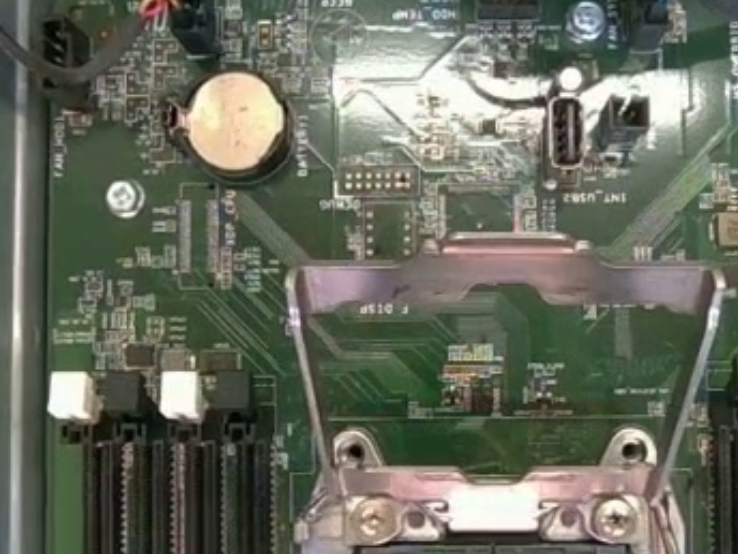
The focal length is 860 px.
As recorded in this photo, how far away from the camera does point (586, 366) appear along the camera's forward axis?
0.166m

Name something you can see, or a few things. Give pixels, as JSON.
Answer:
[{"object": "cpu cover", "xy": [505, 278]}]

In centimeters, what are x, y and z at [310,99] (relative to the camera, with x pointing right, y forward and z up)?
(-1.2, 17.9, 3.6)

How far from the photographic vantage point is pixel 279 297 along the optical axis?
0.175 m

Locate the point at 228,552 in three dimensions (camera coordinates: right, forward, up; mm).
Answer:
(-28, 168, -55)

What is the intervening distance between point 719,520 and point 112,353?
126 millimetres

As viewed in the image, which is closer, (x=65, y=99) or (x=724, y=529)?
(x=724, y=529)

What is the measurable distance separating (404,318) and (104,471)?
6.6 centimetres

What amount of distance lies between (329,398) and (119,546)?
0.051m

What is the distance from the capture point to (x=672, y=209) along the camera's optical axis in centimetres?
16.8

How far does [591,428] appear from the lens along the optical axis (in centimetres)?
16.5

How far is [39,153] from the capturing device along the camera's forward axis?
18.2cm

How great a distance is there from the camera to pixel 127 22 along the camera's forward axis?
0.167 meters

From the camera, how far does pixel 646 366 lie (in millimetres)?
165

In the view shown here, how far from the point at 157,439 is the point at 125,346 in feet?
0.068

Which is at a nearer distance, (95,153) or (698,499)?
(698,499)

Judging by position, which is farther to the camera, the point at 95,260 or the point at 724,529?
the point at 95,260

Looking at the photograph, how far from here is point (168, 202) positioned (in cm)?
18.0
